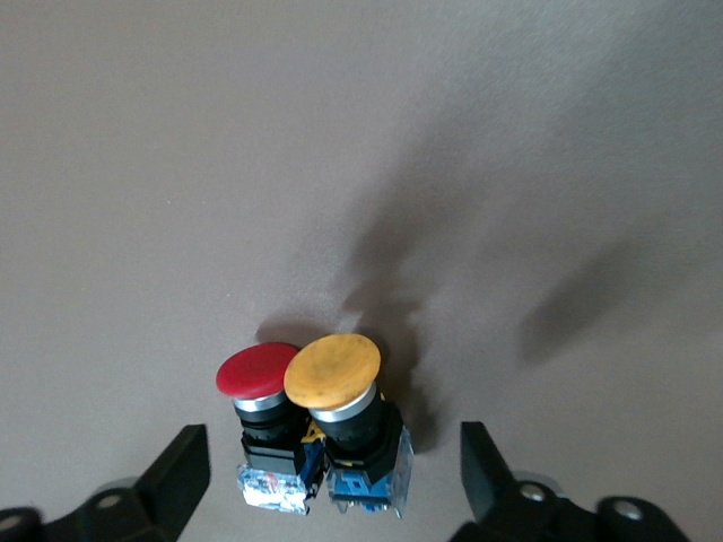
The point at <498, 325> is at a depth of 18.0cm.
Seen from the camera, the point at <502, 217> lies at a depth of 16.5cm.
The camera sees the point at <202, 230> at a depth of 20.7cm.
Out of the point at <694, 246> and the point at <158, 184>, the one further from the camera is the point at <158, 184>.
